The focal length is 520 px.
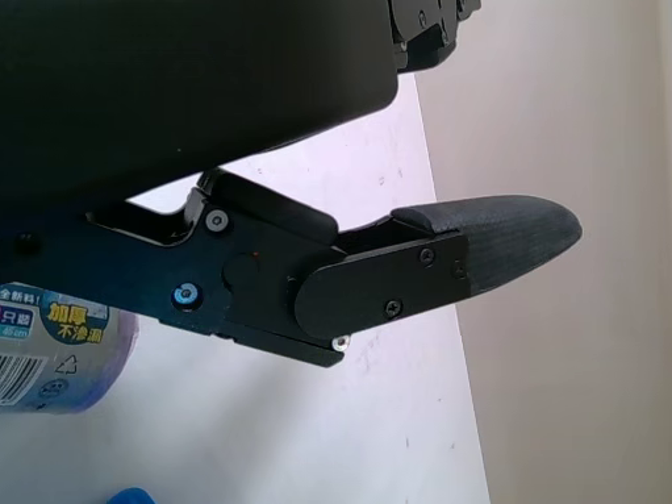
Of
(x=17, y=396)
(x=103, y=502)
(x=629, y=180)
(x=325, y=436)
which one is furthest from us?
(x=629, y=180)

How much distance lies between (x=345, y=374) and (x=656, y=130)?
0.397 meters

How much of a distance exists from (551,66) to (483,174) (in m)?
0.135

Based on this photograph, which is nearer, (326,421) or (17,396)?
(17,396)

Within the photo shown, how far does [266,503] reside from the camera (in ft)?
1.029

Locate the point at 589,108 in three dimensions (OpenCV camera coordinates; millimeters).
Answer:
(263, -148, 513)

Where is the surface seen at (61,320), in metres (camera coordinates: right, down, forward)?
(-0.076, 0.019, 0.146)

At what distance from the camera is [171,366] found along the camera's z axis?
250mm

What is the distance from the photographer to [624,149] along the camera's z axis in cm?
51.8

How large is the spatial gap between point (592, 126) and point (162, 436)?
493 millimetres

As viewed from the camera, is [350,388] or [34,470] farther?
[350,388]

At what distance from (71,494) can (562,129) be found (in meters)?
0.522

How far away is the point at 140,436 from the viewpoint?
23.3 cm

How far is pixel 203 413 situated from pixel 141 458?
4.0cm

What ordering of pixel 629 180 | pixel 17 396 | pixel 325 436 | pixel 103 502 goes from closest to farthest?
pixel 17 396
pixel 103 502
pixel 325 436
pixel 629 180

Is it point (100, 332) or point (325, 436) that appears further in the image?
point (325, 436)

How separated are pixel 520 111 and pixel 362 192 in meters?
0.229

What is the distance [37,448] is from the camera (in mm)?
193

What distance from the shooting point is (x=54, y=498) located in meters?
0.199

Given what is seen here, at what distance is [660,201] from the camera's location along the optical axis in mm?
527

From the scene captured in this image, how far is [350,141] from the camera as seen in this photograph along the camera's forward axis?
0.418 meters

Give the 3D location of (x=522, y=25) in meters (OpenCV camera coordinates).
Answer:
(0.190, -0.230, 0.504)

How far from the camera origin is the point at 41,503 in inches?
7.66
